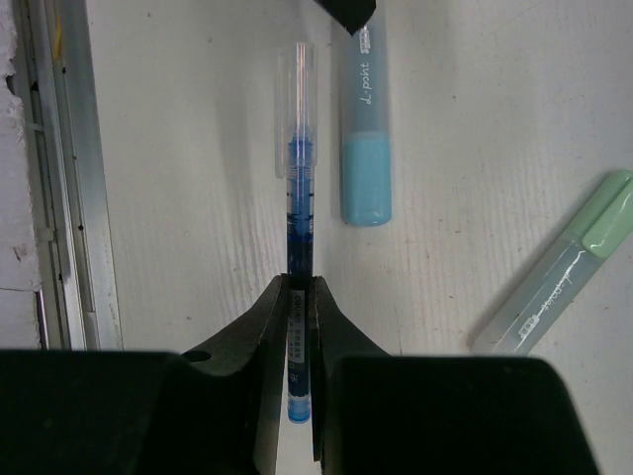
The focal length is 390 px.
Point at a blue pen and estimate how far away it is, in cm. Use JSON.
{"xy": [295, 101], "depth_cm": 20.8}
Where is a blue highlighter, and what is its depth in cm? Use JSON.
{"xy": [363, 51], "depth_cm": 19.1}
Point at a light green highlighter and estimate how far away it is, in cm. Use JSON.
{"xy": [603, 223], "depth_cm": 18.2}
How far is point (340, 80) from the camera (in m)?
0.206
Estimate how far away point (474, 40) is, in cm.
20.1
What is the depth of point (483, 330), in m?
0.201
